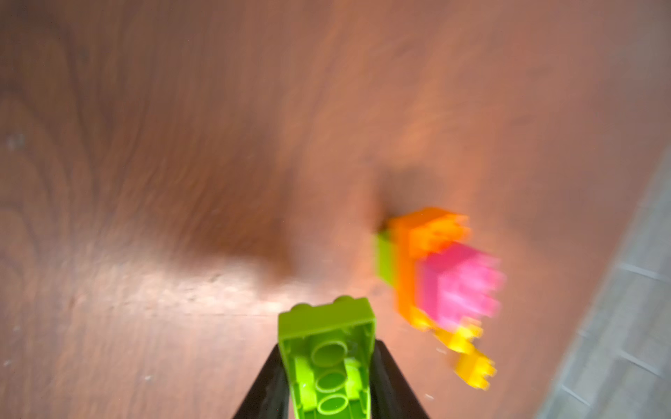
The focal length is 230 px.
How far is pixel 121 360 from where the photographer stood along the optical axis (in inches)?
4.59

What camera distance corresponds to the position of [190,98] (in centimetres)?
10.3

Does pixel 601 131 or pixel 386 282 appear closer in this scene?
pixel 386 282

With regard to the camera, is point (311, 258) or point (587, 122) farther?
point (587, 122)

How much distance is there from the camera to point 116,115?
9.4cm

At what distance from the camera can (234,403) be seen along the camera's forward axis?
150 millimetres

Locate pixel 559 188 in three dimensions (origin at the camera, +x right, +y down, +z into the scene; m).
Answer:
(0.253, -0.029, 0.259)

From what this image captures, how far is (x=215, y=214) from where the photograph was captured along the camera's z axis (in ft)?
0.388

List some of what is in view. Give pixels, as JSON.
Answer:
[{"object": "green brick", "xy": [326, 326]}]

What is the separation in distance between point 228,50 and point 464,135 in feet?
0.535

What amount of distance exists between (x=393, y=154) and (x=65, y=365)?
0.197 meters

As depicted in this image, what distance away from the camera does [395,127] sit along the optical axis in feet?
0.491

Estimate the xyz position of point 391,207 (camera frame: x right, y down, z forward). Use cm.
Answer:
(4.2, -0.5, 16.4)

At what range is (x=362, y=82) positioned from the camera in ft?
0.439

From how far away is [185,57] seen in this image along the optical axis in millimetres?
99

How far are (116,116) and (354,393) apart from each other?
12.8 centimetres

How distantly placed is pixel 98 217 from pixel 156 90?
0.056m

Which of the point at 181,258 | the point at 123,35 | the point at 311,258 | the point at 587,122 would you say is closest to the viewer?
the point at 123,35
